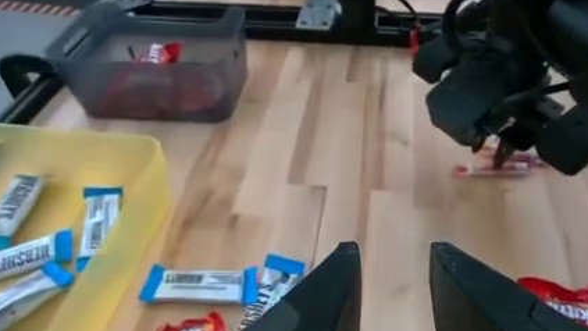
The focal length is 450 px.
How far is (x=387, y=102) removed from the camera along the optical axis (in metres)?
0.549

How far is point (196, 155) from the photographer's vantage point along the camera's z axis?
1.660 feet

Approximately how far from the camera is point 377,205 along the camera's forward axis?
17.01 inches

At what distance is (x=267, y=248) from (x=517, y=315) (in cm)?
35.3

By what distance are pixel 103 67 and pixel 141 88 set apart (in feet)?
0.136

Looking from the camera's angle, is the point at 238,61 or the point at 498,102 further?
the point at 238,61

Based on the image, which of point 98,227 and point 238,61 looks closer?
point 98,227

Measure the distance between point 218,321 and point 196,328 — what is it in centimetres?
1.7

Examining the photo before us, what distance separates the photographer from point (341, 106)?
54.8 centimetres

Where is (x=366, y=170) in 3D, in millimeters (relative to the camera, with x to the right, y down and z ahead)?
(77, 5, 468)

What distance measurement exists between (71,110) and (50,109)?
0.026 metres

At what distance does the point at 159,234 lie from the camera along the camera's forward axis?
43.1cm

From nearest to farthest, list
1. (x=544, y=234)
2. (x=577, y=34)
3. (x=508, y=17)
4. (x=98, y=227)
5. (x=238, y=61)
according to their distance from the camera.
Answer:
(x=577, y=34) < (x=508, y=17) < (x=544, y=234) < (x=98, y=227) < (x=238, y=61)

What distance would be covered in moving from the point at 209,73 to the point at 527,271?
0.372 metres

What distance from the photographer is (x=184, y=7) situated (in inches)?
28.27

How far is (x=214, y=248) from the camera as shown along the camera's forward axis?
16.28 inches

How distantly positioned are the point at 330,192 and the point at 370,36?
292mm

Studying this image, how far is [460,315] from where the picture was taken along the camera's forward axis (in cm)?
7.8

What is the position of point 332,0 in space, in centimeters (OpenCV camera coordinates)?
(6.1, -25.2, 69.7)

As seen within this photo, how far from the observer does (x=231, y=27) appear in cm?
58.8

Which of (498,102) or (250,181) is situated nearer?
(498,102)

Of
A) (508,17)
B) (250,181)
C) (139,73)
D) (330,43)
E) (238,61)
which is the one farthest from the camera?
(330,43)

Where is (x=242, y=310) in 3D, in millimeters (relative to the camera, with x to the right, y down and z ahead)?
(-40, 116, 362)
